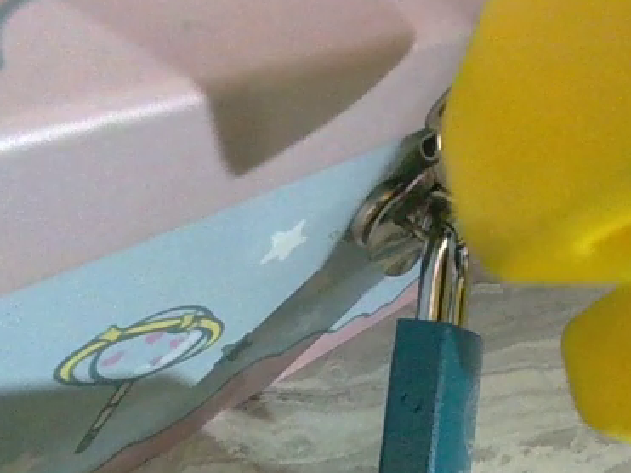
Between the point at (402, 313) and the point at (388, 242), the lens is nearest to the point at (388, 242).
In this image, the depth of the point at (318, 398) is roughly twelve centimetres.
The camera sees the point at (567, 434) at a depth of thirteen centimetres.
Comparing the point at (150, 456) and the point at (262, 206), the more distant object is the point at (150, 456).
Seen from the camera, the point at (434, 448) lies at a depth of eight centimetres.
